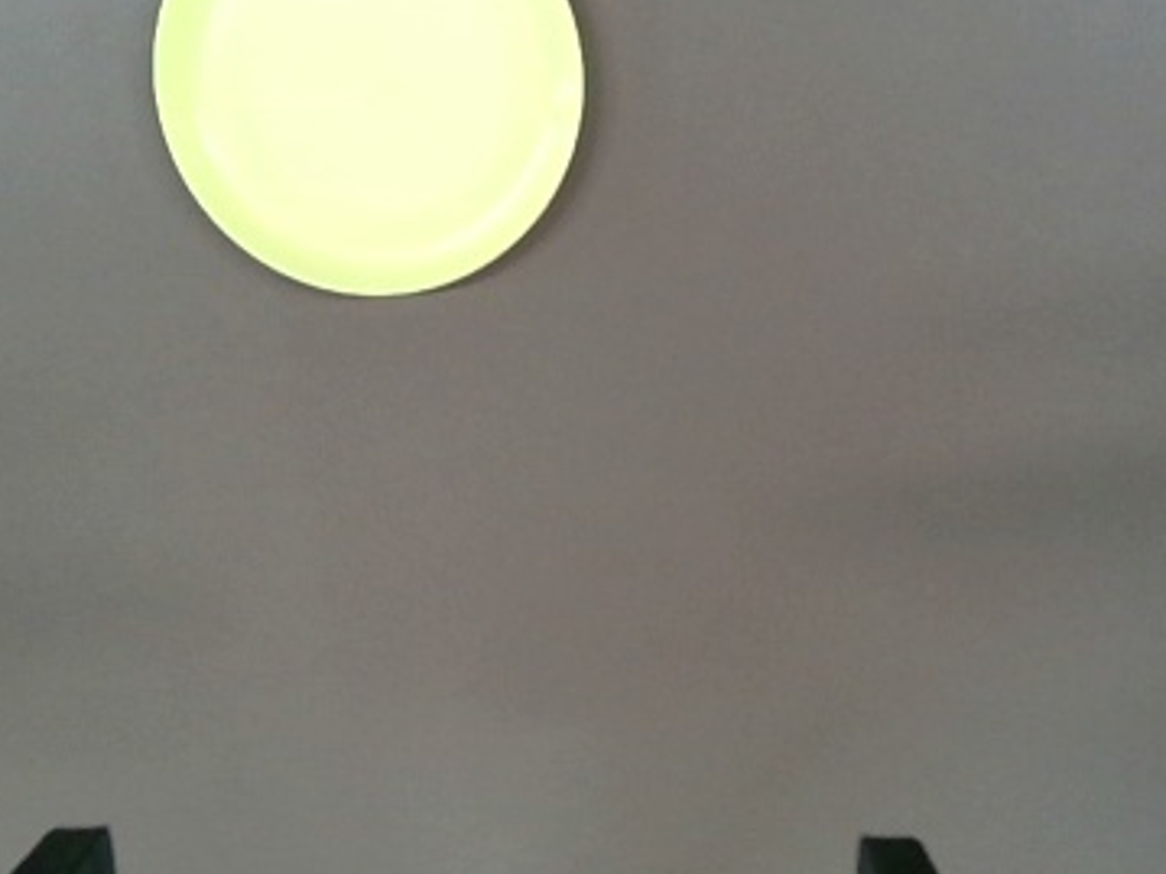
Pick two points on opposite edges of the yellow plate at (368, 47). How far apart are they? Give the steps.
True span ≈ 18.8 cm
Edges: (154, 74), (583, 74)
Apparent span = 583 − 154 = 429 px
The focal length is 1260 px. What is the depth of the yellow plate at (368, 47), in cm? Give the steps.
Distance = focal length × true span / apparent span = 1260 × 18.8 / 429 = 55.2 cm
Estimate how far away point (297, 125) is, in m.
0.56
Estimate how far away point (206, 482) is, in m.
0.61
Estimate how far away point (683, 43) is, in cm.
55.5
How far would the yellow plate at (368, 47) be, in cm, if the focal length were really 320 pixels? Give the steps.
Distance = focal length × true span / apparent span = 320 × 18.8 / 429 = 14.0 cm
